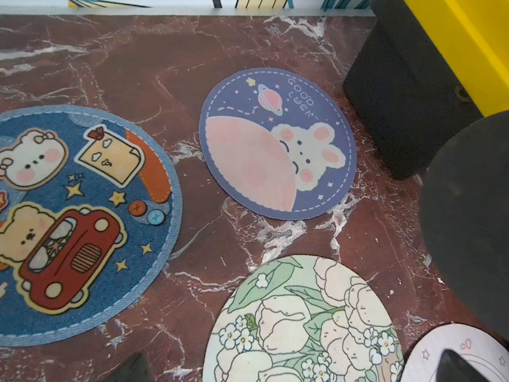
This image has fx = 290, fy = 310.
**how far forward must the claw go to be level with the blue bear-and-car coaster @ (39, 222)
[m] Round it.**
0.13 metres forward.

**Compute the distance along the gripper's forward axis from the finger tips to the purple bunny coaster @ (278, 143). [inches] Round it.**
Approx. 10 inches.

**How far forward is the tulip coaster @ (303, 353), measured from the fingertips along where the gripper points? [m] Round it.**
Estimated 0.10 metres.

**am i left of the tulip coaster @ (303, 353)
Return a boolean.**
true

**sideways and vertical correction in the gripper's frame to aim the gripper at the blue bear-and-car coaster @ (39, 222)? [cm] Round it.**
Move 19 centimetres to the left and 3 centimetres down.

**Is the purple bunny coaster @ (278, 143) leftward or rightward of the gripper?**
Left, judging by the image.

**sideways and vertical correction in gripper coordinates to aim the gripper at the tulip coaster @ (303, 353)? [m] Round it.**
To center the tulip coaster @ (303, 353) on the tool axis, the gripper moves 0.01 metres to the right and 0.13 metres down.

